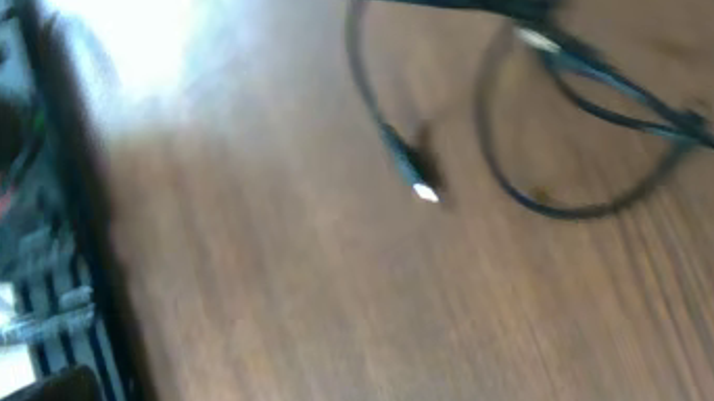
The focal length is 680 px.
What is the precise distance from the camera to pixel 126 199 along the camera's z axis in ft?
1.64

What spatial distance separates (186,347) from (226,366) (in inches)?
1.24

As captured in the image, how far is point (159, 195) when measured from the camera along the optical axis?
1.613 feet

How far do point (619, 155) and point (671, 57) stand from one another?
0.07m

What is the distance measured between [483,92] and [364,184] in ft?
0.32

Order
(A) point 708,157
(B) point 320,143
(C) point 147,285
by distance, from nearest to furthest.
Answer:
(A) point 708,157 → (B) point 320,143 → (C) point 147,285

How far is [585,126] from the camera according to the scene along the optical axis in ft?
1.33

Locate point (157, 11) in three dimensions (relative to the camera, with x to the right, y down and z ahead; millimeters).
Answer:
(-144, -139, 507)

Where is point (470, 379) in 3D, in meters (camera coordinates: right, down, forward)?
(0.070, 0.108, 0.414)

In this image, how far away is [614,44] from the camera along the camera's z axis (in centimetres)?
40.4

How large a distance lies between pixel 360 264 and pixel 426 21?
165 millimetres

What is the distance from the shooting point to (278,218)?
46.2cm

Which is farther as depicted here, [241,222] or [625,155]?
[241,222]

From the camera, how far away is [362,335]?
43.7 centimetres

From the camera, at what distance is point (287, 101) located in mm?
468

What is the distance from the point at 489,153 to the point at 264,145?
15.4 centimetres

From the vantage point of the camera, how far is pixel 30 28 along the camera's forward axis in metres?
0.53

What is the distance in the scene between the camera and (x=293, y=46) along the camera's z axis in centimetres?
47.1

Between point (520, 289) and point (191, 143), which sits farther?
point (191, 143)

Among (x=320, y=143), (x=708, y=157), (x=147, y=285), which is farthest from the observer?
(x=147, y=285)

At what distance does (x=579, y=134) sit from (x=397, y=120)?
11.7 centimetres

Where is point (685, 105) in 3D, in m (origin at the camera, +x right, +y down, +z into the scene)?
(0.200, -0.057, 0.388)
